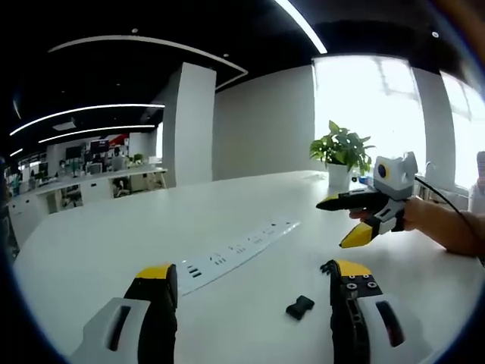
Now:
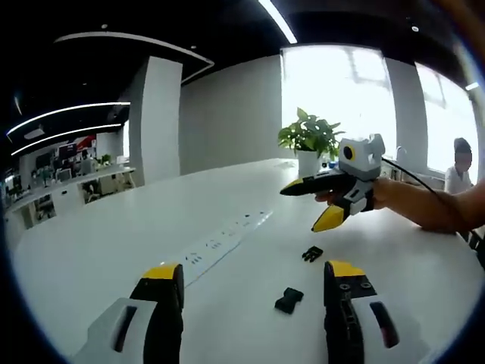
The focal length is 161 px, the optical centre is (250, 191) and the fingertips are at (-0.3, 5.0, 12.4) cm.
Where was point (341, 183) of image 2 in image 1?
[374, 202]
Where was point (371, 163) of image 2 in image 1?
[404, 182]
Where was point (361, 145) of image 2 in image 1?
[395, 163]
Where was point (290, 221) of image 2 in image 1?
[315, 233]
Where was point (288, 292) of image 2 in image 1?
[300, 299]
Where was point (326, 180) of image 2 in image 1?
[361, 198]
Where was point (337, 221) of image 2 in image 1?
[365, 239]
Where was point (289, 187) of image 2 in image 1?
[324, 202]
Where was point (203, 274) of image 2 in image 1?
[221, 276]
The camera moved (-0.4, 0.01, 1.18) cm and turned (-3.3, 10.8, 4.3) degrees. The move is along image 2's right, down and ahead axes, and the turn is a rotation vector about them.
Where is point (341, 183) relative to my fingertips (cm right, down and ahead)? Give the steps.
Same point in image 1: (374, 202)
Lens distortion: too large to triangulate
Depth by eye ≈ 26.5 cm
Right of the camera ≈ 17.0 cm
Down from the camera ≈ -1.4 cm
Offset = (right, down, depth) − fingertips = (17.0, -1.4, 26.5) − (-0.3, 5.0, 12.4) = (17.3, -6.4, 14.1) cm
Between the fingers? no
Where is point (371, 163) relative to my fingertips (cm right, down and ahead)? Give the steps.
Same point in image 1: (404, 182)
Lens distortion: too large to triangulate
Depth by eye ≈ 20.1 cm
Right of the camera ≈ 19.5 cm
Down from the camera ≈ -4.5 cm
Offset = (right, down, depth) − fingertips = (19.5, -4.5, 20.1) − (-0.3, 5.0, 12.4) = (19.8, -9.5, 7.7) cm
Between the fingers? no
